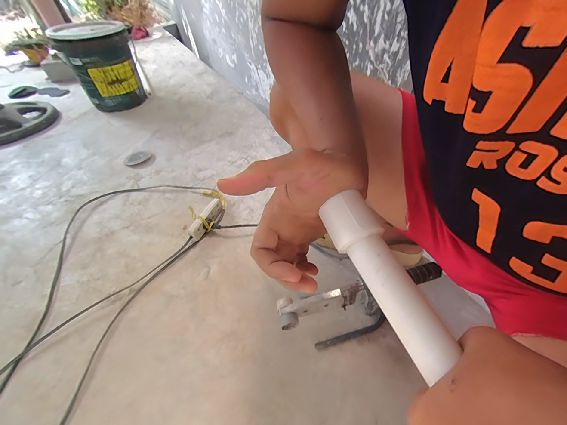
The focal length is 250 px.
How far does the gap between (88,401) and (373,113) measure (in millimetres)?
684

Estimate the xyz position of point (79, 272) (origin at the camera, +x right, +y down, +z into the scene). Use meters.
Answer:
(-0.515, 0.153, 0.623)

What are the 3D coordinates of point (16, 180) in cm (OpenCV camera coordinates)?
(-93.1, -11.0, 85.8)

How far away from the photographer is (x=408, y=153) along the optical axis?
1.183ft

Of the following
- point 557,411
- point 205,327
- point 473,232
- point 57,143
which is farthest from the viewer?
point 57,143

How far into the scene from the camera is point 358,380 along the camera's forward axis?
1.518ft

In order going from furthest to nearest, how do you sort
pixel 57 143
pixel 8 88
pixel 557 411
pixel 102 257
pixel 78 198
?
pixel 8 88
pixel 57 143
pixel 78 198
pixel 102 257
pixel 557 411

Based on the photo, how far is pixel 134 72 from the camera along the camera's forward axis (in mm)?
1196

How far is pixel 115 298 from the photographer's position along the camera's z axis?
0.57 meters

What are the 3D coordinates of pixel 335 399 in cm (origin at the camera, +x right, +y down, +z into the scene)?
(9.3, 33.8, 44.4)

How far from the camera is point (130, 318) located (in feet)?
1.77

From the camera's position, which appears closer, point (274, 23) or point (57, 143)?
point (274, 23)

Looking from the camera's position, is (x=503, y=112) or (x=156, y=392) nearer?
(x=503, y=112)

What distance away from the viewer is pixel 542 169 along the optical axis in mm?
164

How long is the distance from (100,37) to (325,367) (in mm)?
1433

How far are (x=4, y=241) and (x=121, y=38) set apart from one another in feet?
3.11

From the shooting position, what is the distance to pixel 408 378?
45.8 cm

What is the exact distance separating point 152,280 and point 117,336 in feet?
0.43

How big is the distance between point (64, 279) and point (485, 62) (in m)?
0.84

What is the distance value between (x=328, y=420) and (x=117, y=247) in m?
0.64

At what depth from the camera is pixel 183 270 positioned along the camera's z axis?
2.067ft

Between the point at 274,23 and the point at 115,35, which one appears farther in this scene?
the point at 115,35

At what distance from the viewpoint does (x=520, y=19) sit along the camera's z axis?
124mm
